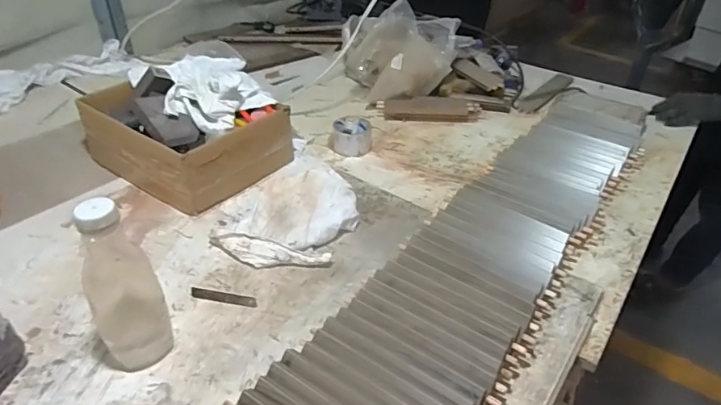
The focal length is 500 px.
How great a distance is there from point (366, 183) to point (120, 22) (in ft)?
2.814

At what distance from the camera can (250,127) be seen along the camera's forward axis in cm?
91.1

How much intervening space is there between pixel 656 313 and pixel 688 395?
463 millimetres

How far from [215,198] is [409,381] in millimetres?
512

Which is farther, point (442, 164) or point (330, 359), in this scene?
point (442, 164)

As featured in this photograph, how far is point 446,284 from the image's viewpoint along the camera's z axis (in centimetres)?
69.0

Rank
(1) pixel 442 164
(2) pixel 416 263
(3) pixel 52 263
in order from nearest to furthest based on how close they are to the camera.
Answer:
(2) pixel 416 263 < (3) pixel 52 263 < (1) pixel 442 164

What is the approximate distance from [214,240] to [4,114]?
731 mm

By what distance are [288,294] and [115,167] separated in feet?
1.570

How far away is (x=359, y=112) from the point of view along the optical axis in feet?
4.278

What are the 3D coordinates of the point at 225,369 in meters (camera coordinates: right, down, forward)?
(-0.167, 0.210, 0.650)

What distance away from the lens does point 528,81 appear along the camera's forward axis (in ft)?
4.784

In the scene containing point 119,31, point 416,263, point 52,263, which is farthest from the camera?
point 119,31

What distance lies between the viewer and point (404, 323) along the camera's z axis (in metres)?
0.638

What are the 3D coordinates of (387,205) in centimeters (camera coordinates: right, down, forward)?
(5.2, 0.5, 92.5)

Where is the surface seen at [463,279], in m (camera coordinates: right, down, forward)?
(0.150, 0.110, 0.710)

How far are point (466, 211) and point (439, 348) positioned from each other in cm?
29.5

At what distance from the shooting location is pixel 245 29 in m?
1.536

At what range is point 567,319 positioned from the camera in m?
0.706

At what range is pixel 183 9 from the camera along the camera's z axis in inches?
59.49

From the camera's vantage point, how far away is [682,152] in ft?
3.683

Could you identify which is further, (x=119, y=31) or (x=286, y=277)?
(x=119, y=31)

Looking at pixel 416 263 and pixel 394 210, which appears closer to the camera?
pixel 416 263
